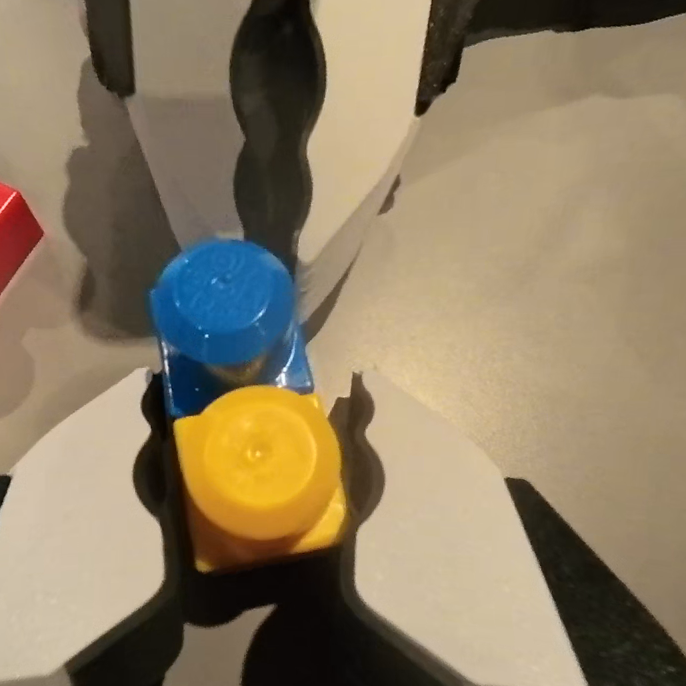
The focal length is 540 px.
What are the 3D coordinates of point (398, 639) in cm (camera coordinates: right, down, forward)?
(0.6, 3.8, 6.4)

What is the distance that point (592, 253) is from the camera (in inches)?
7.44

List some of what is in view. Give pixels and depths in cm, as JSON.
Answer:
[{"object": "yellow block", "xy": [259, 473], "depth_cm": 8.5}]

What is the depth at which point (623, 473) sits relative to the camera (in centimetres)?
15.8

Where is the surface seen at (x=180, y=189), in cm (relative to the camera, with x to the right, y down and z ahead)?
(-3.9, -3.4, 12.5)

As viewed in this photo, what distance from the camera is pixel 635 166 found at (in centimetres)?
20.7

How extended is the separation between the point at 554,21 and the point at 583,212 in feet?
0.28

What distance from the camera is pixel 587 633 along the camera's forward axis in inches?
2.72

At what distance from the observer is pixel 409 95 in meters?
0.13

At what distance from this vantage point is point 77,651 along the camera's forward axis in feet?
0.18

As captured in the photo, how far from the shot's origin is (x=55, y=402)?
0.460 feet

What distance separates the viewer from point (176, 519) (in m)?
0.13
